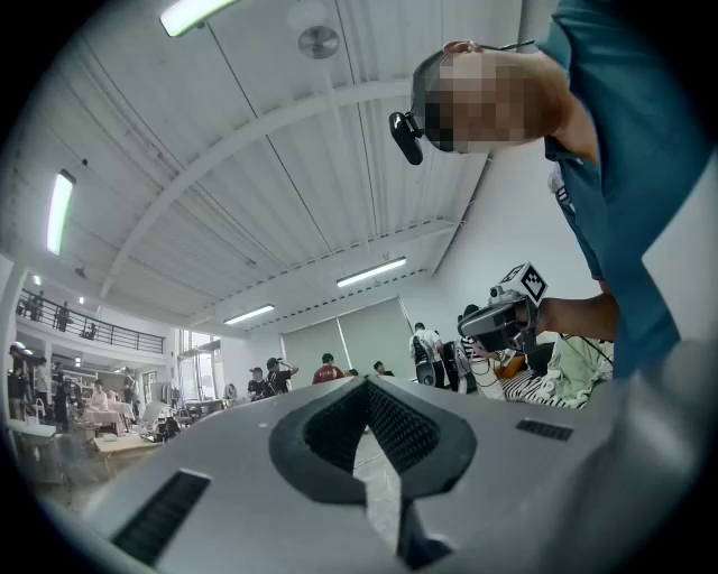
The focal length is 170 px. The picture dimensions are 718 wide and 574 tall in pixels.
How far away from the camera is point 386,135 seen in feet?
3.85

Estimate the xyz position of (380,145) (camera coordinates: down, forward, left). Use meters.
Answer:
(-1.298, 1.263, -0.177)

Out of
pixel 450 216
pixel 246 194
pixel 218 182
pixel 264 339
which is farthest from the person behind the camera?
pixel 264 339

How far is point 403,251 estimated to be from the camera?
314.2cm

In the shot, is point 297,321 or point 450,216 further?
point 297,321

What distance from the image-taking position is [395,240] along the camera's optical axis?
254.7 centimetres

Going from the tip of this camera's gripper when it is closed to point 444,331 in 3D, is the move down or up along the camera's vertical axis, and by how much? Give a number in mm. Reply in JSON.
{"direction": "down", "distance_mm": 1039}

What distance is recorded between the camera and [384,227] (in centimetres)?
236.9

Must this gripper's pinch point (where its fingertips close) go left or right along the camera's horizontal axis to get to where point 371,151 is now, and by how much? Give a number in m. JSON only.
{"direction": "right", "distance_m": 0.089}

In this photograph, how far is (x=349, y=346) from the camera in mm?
4306

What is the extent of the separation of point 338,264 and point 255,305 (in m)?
2.24

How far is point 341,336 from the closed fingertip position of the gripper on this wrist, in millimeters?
4494

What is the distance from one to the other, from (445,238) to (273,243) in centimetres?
282.3

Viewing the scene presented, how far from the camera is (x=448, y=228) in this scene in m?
2.48

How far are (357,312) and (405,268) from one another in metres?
1.70

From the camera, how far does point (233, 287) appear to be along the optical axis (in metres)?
2.51

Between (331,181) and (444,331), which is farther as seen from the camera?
(444,331)

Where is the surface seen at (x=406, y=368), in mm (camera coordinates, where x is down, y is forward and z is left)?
(2030, 3966, -1142)

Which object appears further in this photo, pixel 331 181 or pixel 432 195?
pixel 432 195

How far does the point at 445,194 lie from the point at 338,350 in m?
4.15

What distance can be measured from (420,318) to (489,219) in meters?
2.83

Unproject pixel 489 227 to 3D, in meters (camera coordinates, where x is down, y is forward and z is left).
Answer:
(-0.854, 1.959, -1.788)

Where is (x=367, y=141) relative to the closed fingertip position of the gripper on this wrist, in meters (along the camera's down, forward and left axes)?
(-1.333, 1.097, -0.045)

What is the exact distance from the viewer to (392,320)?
4.31 meters

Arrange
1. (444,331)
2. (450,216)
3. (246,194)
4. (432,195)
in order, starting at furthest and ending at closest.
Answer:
(444,331), (450,216), (432,195), (246,194)

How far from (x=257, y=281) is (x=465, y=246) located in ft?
11.98

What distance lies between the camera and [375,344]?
4230mm
